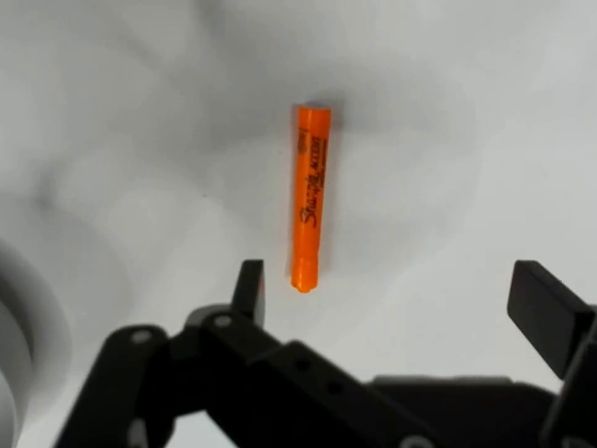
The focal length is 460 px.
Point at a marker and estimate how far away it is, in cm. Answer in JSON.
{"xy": [311, 193], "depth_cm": 26.4}
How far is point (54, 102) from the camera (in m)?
0.24
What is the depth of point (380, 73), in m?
0.26
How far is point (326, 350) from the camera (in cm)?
33.4
